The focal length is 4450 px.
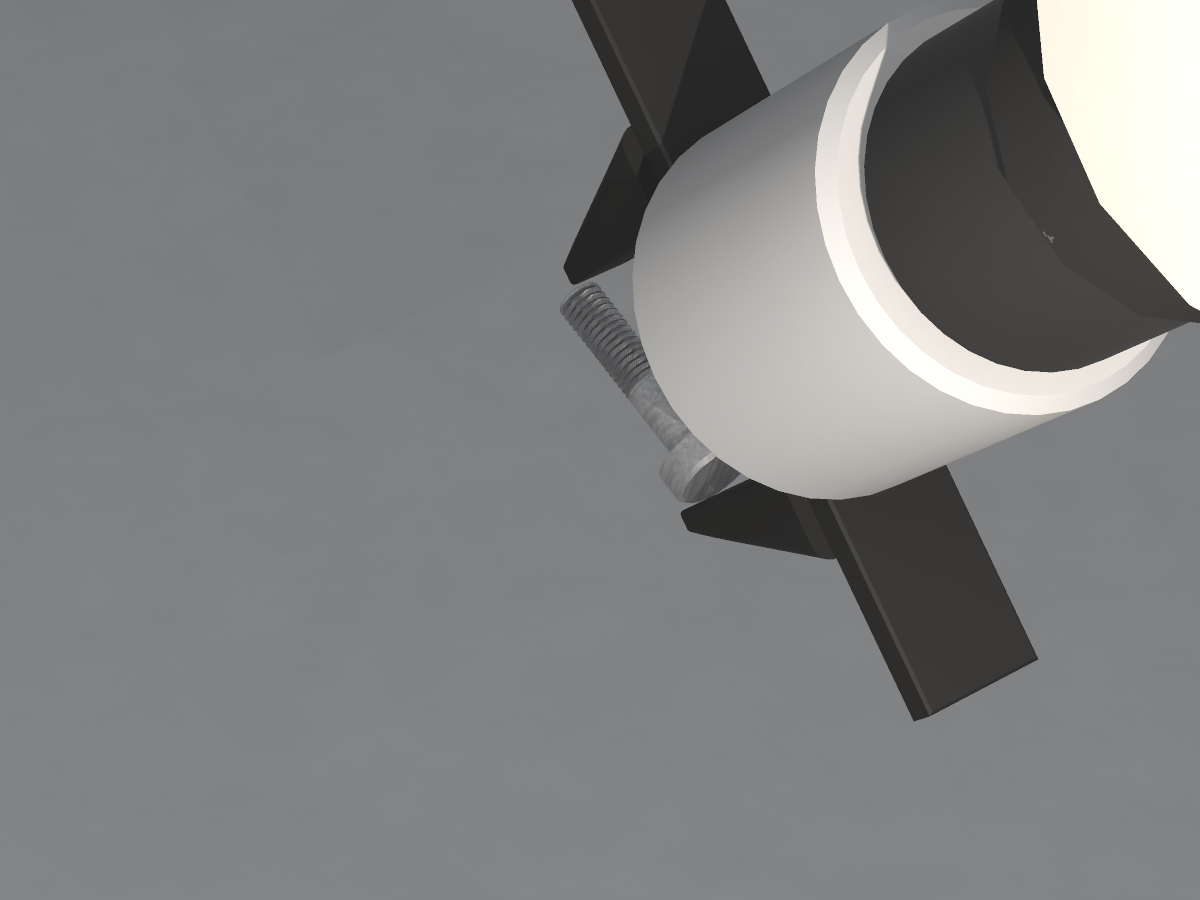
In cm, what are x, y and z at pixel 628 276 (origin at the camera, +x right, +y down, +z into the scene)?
(2.0, -12.2, 312.3)

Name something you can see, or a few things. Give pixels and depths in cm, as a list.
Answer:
- bolt (641, 388): 72.6 cm

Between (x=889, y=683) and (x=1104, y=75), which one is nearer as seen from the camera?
(x=1104, y=75)

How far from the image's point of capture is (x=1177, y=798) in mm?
2667

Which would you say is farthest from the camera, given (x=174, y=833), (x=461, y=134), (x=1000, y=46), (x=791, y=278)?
(x=461, y=134)

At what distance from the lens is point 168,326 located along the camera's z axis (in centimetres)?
306.2

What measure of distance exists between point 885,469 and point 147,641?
2149mm

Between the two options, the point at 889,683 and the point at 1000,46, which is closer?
the point at 1000,46

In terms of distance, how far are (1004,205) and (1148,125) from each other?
0.062 m

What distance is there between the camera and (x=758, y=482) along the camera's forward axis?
0.691 metres

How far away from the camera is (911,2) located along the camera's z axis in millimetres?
3448

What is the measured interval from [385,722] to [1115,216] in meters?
2.197

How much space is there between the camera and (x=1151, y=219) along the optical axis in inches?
20.78

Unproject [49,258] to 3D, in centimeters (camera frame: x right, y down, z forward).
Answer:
(-38.7, -13.5, 312.9)

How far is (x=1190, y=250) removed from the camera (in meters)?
0.525

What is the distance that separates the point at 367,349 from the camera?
304.3cm

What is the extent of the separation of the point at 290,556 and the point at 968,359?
2.248 meters

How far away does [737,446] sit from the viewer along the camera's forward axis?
660 millimetres
